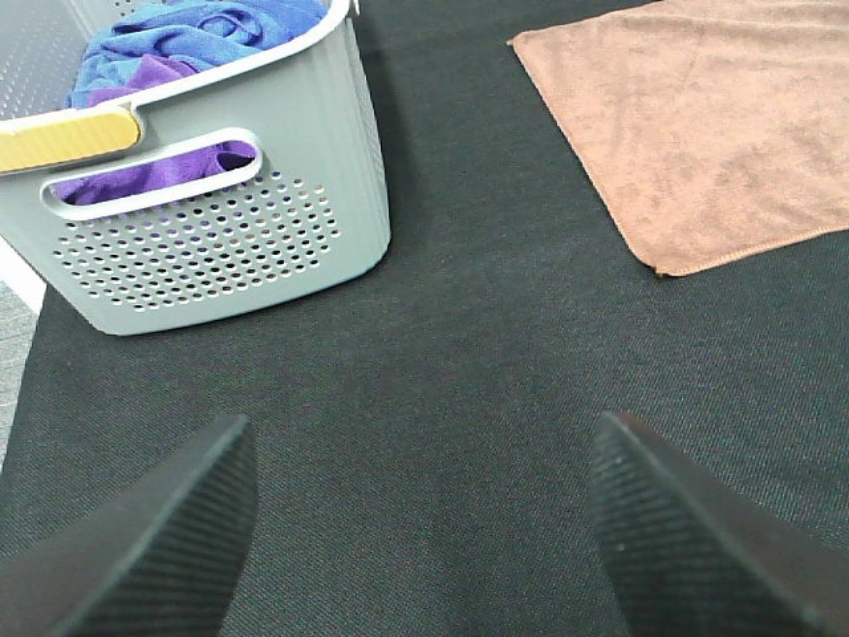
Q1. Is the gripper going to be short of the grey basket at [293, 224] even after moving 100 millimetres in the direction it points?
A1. Yes

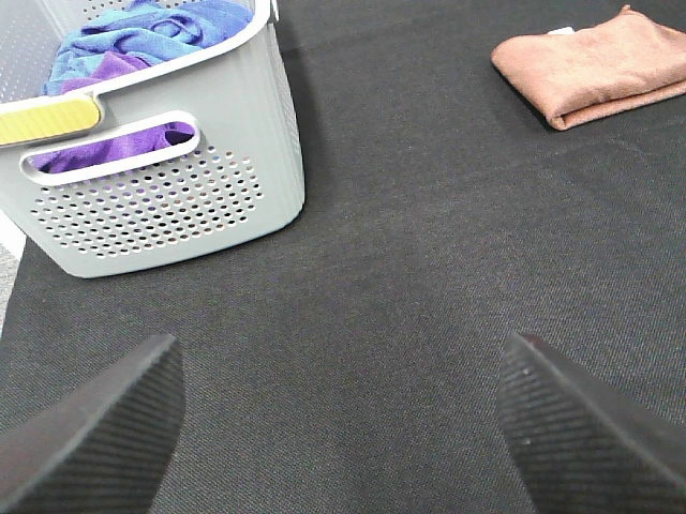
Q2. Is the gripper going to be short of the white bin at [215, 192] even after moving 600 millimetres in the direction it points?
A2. No

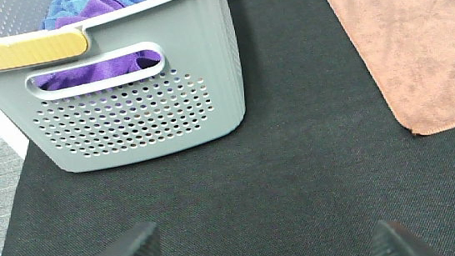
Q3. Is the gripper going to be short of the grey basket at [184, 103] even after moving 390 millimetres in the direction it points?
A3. No

